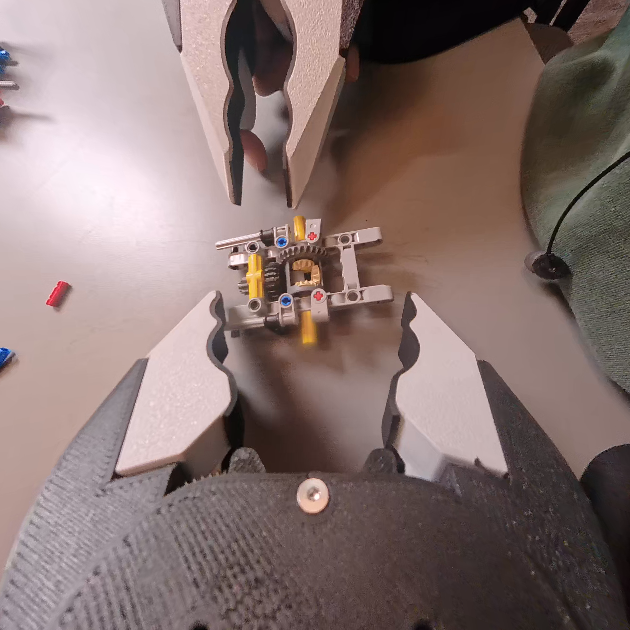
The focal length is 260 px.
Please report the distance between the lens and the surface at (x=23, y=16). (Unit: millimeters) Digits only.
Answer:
224
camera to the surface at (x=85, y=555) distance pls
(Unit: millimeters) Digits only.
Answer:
46
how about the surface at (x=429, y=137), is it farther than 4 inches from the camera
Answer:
Yes.
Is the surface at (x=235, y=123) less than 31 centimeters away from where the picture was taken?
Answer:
Yes.
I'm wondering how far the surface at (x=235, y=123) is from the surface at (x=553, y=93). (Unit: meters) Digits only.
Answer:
0.213
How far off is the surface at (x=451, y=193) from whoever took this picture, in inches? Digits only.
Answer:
6.8
